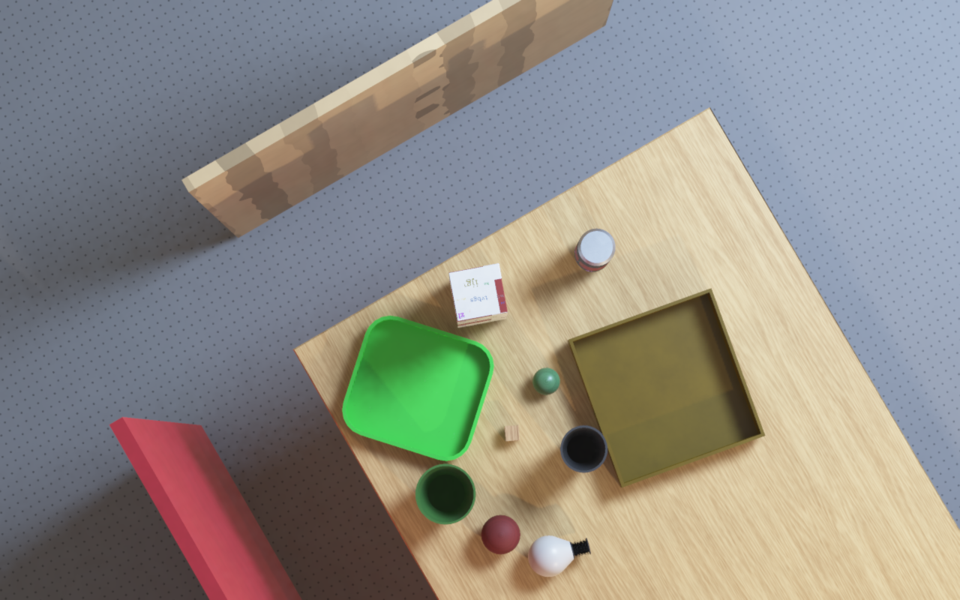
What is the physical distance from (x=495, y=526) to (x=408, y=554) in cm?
72.6

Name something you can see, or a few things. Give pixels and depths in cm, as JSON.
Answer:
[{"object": "cup", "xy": [445, 493], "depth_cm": 390.3}]

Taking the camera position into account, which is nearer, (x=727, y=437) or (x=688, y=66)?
(x=727, y=437)

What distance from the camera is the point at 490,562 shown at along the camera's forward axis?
3902 millimetres

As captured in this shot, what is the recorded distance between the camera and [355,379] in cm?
391.3

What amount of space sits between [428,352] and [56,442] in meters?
0.928

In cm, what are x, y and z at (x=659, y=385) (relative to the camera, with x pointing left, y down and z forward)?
(-26.1, 12.5, 391.4)

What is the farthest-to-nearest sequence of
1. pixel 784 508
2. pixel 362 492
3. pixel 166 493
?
pixel 362 492
pixel 784 508
pixel 166 493

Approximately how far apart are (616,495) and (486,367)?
26.4cm

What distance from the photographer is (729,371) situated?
3.916 m

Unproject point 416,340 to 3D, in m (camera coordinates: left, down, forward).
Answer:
(0.092, 0.059, 3.917)

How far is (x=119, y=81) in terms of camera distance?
4.600 m

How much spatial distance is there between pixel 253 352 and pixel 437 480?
0.763 metres

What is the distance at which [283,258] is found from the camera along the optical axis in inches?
180.46

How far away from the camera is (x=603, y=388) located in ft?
12.840

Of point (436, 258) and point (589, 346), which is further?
point (436, 258)

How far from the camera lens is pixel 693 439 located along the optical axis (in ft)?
12.828

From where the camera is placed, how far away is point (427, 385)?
3913mm
